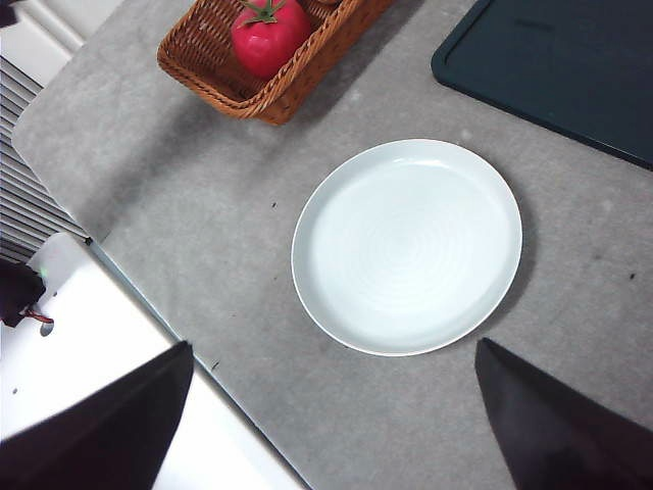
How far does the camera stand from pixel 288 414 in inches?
14.28

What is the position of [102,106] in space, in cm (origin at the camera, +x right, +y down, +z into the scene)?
(-31.2, -18.4, 62.1)

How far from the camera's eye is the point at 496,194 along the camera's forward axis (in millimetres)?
358

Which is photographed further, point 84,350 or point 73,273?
point 73,273

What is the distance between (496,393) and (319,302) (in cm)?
27.7

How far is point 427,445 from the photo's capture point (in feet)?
1.044

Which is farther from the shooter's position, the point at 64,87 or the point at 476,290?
the point at 64,87

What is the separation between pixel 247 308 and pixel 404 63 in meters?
0.281

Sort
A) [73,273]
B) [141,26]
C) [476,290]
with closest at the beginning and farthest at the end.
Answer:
1. [476,290]
2. [73,273]
3. [141,26]

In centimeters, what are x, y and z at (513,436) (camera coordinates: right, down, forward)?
(3.9, 4.2, 10.1)

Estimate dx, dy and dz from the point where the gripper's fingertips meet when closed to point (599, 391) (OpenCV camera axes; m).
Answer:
(0.167, 0.064, 0.170)

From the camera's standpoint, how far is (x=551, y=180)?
1.165 ft

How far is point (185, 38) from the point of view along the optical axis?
0.522 m

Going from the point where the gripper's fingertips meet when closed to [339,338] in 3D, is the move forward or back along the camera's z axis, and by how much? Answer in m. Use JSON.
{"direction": "forward", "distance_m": 0.231}

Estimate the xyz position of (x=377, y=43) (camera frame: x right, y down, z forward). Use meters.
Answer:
(0.044, -0.207, 0.477)

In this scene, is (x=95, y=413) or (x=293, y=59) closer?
(x=95, y=413)

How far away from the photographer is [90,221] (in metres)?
0.540

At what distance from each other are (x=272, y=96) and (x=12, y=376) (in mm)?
408

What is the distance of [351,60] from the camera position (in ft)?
1.581

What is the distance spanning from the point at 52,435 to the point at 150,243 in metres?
0.440

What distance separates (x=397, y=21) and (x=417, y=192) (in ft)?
0.674

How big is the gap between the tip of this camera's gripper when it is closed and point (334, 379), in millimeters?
249

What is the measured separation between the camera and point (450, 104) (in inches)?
16.35

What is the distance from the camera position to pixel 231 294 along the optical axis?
427 mm

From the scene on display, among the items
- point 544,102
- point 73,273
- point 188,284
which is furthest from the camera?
point 73,273

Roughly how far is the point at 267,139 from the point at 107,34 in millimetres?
394

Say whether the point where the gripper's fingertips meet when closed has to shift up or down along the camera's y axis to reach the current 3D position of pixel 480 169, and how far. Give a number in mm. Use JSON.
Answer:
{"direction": "up", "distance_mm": 88}
